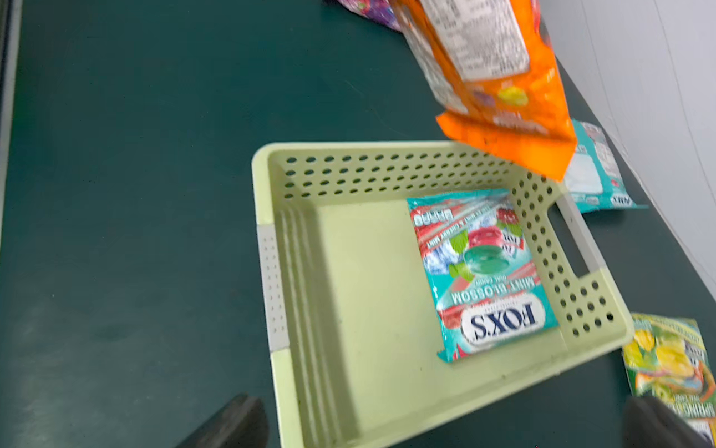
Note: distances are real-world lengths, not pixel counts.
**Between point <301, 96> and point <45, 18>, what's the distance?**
about 24.3 cm

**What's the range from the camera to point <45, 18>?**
about 43.3 cm

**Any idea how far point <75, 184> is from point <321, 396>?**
about 25.8 cm

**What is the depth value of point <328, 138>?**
about 44.4 cm

